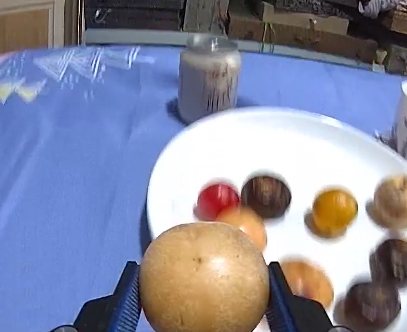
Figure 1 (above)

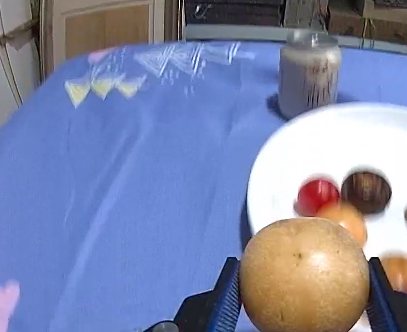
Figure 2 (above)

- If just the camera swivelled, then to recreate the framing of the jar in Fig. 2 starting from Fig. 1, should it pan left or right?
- left
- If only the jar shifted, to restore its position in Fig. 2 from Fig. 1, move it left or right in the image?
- right
